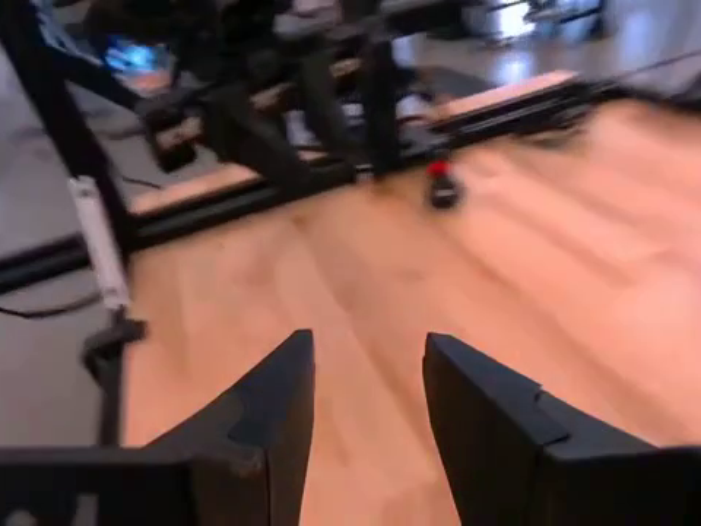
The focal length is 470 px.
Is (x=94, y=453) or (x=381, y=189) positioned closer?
(x=94, y=453)

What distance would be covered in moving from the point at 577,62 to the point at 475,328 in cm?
374.2

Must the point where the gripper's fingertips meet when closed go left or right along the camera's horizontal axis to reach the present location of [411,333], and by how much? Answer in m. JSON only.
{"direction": "right", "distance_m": 0.043}

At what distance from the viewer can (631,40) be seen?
3.654 m

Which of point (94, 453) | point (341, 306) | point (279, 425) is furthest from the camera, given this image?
point (341, 306)

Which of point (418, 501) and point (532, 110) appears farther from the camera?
point (532, 110)

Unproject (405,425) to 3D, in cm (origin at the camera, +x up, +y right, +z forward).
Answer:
(-10.8, 3.6, 31.3)

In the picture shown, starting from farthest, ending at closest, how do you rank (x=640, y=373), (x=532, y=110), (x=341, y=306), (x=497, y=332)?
(x=532, y=110)
(x=341, y=306)
(x=497, y=332)
(x=640, y=373)

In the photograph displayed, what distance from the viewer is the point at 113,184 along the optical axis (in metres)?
0.523

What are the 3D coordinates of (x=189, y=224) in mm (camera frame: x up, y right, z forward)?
(48, -200, 577)

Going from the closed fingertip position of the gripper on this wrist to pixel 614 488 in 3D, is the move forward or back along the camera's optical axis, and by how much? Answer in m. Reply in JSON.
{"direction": "back", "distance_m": 0.062}

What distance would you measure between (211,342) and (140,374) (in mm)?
63

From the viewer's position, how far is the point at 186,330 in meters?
0.429

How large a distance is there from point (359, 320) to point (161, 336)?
186 mm

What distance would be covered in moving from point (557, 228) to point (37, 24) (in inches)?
20.90

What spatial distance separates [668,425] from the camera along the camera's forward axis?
287mm

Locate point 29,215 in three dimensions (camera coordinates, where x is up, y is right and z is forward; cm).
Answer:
(29.4, -198.8, 282.6)

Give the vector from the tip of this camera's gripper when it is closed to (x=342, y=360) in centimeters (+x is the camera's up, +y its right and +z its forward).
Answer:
(-5.7, -1.2, 26.0)

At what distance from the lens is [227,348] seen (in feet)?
1.317

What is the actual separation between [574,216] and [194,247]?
1.364ft

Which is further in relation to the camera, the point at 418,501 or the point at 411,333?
the point at 411,333

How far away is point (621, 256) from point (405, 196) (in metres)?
0.240

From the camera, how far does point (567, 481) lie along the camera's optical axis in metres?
0.055

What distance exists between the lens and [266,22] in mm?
314

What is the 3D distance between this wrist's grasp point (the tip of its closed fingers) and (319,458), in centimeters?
22.3

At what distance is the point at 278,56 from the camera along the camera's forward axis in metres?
0.322

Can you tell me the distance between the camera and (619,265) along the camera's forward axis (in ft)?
1.347
